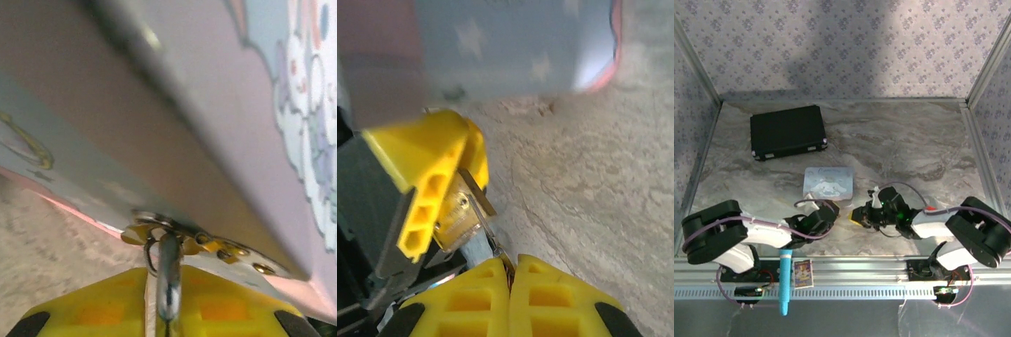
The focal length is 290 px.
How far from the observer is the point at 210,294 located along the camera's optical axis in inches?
2.78

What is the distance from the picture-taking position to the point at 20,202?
0.274 feet

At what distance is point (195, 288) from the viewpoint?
0.072 meters

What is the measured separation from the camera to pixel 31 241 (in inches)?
3.39

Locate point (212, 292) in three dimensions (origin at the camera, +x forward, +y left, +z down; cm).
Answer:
(7.1, -1.1, 3.0)

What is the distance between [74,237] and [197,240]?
47 millimetres

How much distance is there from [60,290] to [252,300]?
6.3 cm

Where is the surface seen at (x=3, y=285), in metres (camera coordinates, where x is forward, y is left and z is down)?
(0.080, 0.047, 0.034)

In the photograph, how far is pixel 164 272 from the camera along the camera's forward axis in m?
0.068

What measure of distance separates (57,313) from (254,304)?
43 millimetres

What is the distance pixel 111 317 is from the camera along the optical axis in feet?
0.197

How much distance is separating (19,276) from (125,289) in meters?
0.036

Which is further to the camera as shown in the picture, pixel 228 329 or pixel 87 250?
pixel 87 250

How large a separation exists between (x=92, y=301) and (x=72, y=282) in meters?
0.036

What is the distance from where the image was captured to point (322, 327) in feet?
0.551

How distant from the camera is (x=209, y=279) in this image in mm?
76

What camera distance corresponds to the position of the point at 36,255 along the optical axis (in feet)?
0.287

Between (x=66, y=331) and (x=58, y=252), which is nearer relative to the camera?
(x=66, y=331)

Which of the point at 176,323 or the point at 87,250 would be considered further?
the point at 87,250

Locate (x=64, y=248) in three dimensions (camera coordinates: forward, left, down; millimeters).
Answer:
(95, 35, 27)

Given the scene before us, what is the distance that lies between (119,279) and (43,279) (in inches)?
1.18
